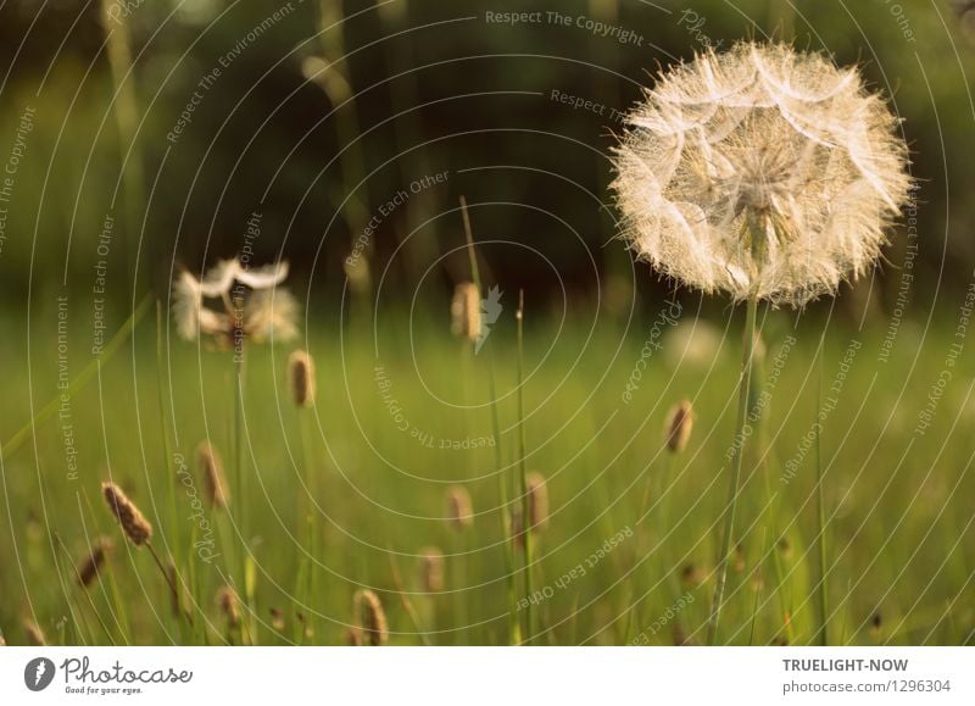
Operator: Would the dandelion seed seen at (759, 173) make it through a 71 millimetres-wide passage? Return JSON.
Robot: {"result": false}
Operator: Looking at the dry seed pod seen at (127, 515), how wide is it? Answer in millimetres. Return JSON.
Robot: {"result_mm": 7}
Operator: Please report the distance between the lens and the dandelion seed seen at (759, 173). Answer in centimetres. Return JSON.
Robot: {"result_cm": 49}
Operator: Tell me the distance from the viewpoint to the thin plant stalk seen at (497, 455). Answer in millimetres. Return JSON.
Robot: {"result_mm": 516}
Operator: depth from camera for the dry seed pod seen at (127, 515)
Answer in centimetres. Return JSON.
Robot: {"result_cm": 49}
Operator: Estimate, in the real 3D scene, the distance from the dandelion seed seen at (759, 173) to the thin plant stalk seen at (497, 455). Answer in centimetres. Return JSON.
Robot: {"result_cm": 12}
